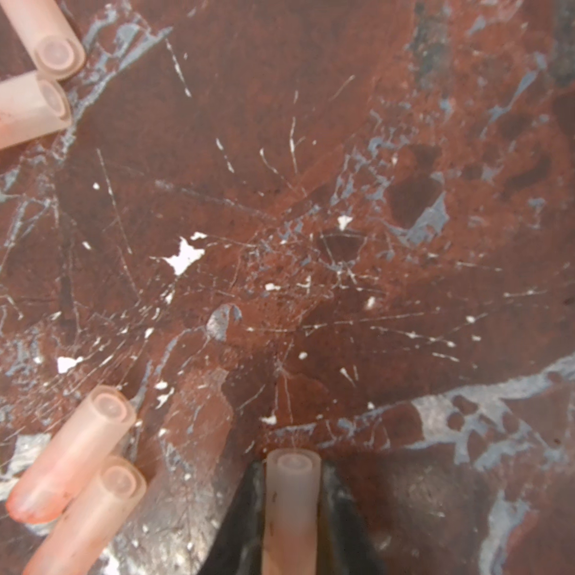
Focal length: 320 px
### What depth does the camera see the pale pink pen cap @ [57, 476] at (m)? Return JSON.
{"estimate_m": 0.090}

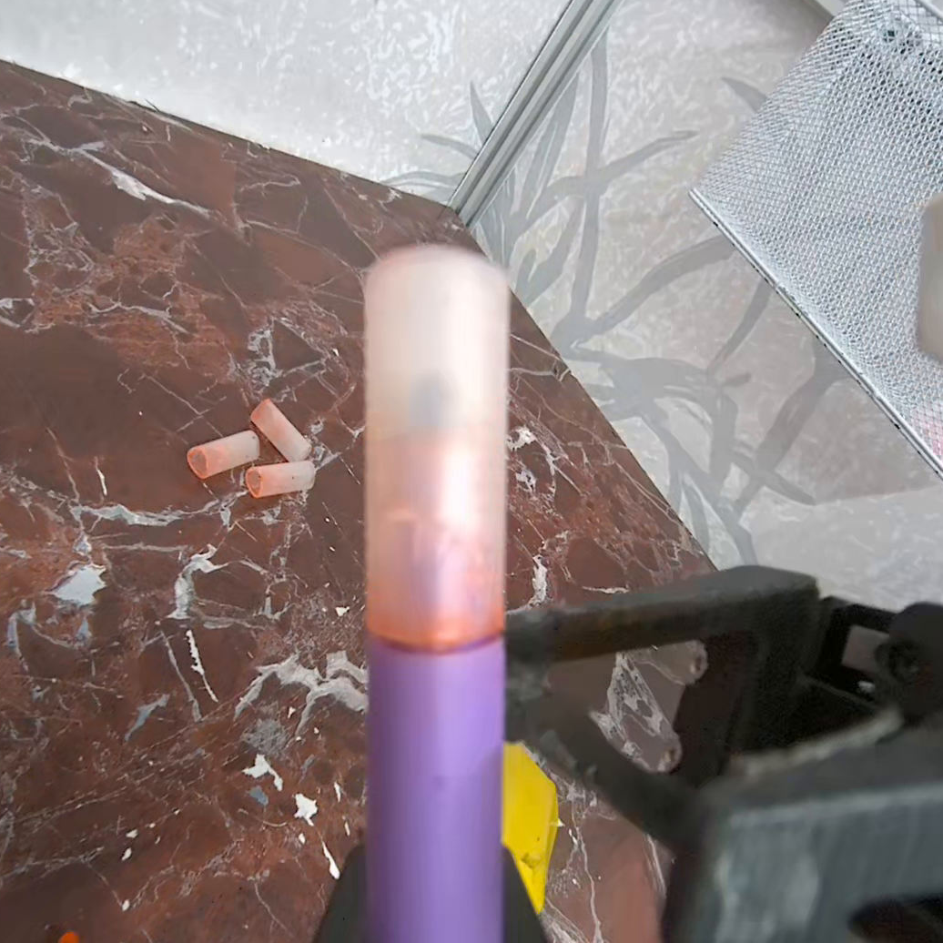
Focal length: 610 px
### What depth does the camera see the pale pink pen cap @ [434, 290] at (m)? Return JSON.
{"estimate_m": 0.058}

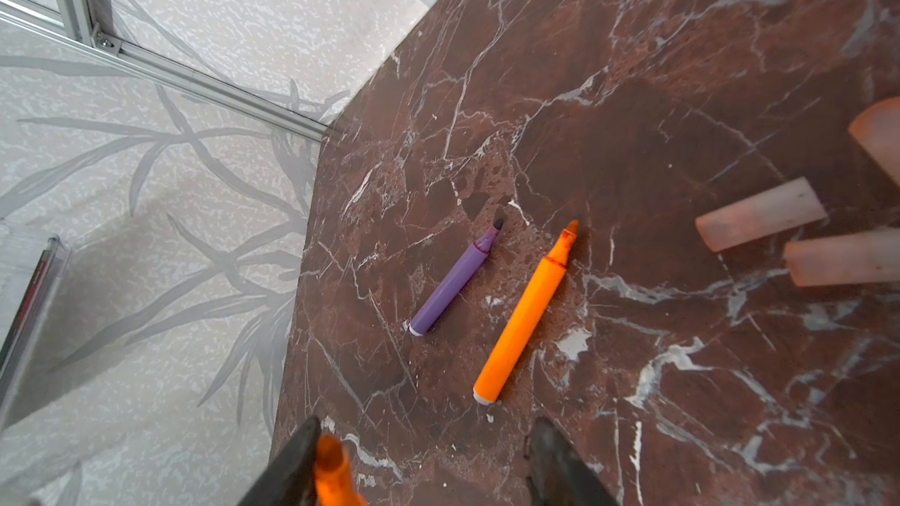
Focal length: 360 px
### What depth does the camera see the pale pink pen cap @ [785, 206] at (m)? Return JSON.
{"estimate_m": 0.132}

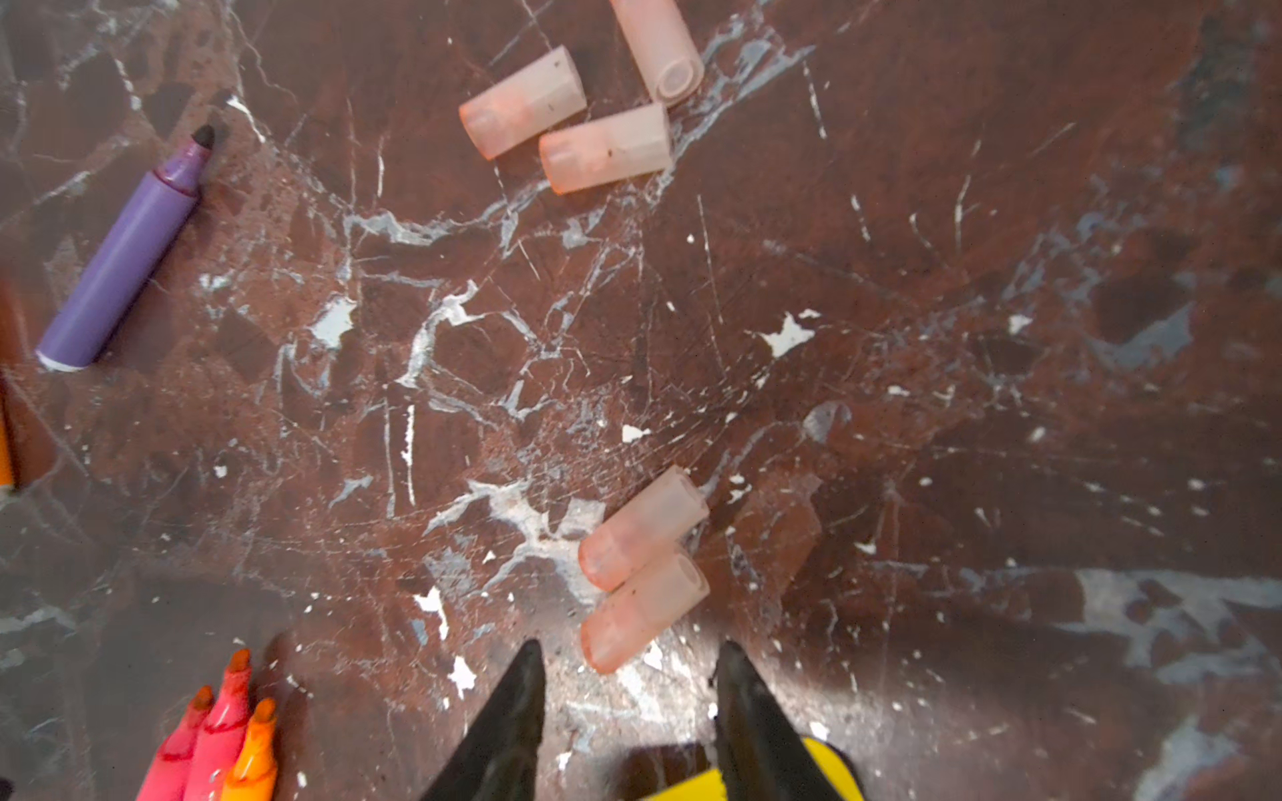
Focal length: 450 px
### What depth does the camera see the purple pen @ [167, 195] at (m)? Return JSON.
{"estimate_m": 0.176}

